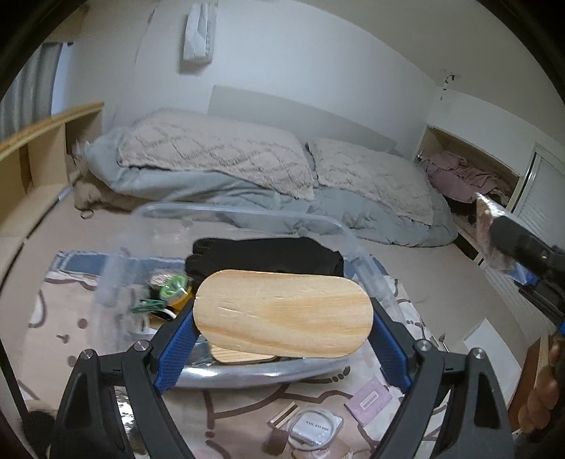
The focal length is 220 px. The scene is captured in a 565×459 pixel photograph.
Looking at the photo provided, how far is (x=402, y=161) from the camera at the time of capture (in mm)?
1011

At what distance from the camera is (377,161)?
35.80 inches

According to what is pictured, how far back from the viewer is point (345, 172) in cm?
80.9

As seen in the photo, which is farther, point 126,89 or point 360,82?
point 360,82

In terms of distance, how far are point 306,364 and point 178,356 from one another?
146mm

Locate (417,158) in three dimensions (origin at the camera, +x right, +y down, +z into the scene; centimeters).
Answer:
(101.4, -62.0, 128.4)

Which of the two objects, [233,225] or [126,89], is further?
[126,89]

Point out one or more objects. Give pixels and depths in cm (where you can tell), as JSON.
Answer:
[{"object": "clear bin", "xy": [374, 279]}, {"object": "black cloth", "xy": [268, 254], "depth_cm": 33.3}]

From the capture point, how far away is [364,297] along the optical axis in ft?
0.302

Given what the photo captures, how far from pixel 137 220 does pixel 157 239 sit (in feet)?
0.194

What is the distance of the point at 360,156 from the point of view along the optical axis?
2.892 ft

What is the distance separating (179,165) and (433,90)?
1670 millimetres

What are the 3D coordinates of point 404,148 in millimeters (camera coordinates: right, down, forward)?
(877, -656, 1246)

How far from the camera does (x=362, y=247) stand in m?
0.361

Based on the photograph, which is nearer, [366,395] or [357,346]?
[357,346]

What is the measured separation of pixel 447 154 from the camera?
1.112 metres

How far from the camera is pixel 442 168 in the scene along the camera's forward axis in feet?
3.531

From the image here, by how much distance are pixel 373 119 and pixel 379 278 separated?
116.2cm
